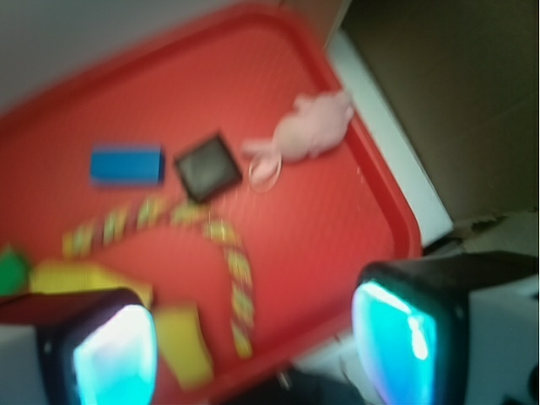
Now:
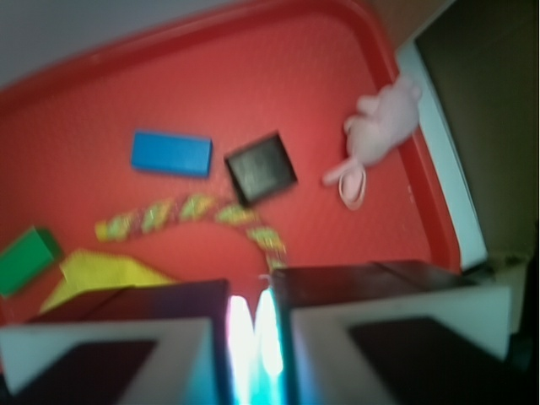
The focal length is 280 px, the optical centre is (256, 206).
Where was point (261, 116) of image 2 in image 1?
[207, 122]
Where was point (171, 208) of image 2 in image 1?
[128, 215]
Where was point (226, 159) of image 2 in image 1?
[176, 162]
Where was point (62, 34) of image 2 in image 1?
[29, 75]
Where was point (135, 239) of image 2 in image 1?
[98, 246]
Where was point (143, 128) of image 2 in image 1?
[101, 146]
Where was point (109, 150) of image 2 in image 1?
[72, 169]
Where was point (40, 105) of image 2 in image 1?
[12, 138]
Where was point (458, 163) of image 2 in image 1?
[405, 140]
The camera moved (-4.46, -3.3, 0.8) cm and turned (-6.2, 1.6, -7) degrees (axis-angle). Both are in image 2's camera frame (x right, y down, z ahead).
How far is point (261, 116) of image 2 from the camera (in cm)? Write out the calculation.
Match in image 1: (207, 122)
Lens distortion: small
Corrected for the turn = (207, 122) rotated by (6.2, -1.6, 7) degrees = (210, 81)
Shift in x = 210 - 261 = -51 px
Pixels from centre = 210 - 256 = -46 px
Depth = (focal length * move right - pixels from centre * move ahead) / shift = (280 * (-4.46) - (-46) * 0.8) / (-51) = (-1248.8 - (-36.8)) / (-51) = -1212 / (-51) = 23.8 cm
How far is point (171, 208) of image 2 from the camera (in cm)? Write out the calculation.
Match in image 1: (128, 215)
Lens distortion: small
Corrected for the turn = (128, 215) rotated by (6.2, -1.6, 7) degrees = (119, 168)
Shift in x = 119 - 171 = -52 px
Pixels from centre = 119 - 256 = -137 px
Depth = (focal length * move right - pixels from centre * move ahead) / shift = (280 * (-4.46) - (-137) * 0.8) / (-52) = (-1248.8 - (-109.6)) / (-52) = -1139.2 / (-52) = 21.9 cm
